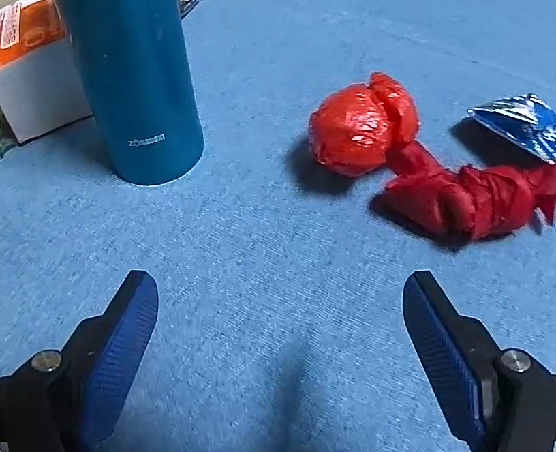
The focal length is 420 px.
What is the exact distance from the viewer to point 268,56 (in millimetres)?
334

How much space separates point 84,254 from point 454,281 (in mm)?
209

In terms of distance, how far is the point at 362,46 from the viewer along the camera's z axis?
1.131 ft

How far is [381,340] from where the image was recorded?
19.8cm

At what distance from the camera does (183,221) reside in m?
0.241

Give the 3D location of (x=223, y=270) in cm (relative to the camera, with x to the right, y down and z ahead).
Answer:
(-2.9, 2.4, 22.2)

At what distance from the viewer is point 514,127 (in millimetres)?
251

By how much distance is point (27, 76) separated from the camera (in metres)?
0.239

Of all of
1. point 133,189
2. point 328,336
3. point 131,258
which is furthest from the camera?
point 133,189

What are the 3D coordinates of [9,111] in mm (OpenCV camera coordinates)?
(-197, -77, 251)

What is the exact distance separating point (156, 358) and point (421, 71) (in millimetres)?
296

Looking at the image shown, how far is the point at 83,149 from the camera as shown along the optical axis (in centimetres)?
27.5

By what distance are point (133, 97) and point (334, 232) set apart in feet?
0.436

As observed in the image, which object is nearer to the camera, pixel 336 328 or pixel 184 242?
pixel 336 328

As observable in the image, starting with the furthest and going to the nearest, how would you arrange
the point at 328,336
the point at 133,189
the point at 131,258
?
the point at 133,189
the point at 131,258
the point at 328,336

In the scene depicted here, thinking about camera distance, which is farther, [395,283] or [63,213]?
[63,213]

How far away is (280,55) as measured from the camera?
0.335 m

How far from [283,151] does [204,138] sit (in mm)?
56

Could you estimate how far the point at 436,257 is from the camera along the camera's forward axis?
223 mm

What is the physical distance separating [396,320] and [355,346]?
1.02 inches

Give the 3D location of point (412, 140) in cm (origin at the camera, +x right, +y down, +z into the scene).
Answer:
(8.2, -5.1, 24.2)

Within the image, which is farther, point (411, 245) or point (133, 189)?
point (133, 189)

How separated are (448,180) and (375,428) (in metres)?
0.132
